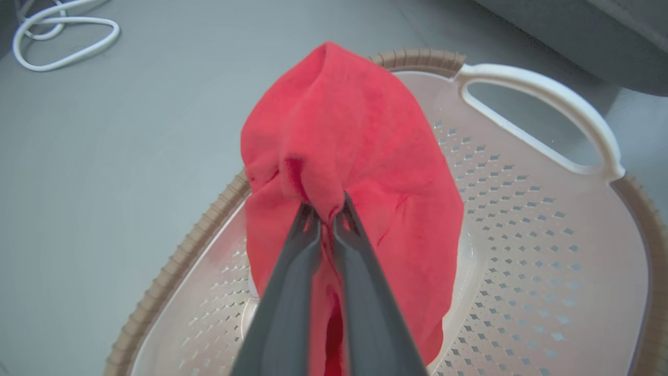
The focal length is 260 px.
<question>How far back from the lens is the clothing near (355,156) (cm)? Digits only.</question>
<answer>10.3</answer>
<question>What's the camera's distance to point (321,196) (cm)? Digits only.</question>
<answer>8.7</answer>
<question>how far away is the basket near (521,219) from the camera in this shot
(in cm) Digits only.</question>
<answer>20.4</answer>
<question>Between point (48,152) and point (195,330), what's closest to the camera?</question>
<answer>point (195,330)</answer>
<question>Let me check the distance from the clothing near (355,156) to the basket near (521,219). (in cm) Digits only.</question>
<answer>18.0</answer>
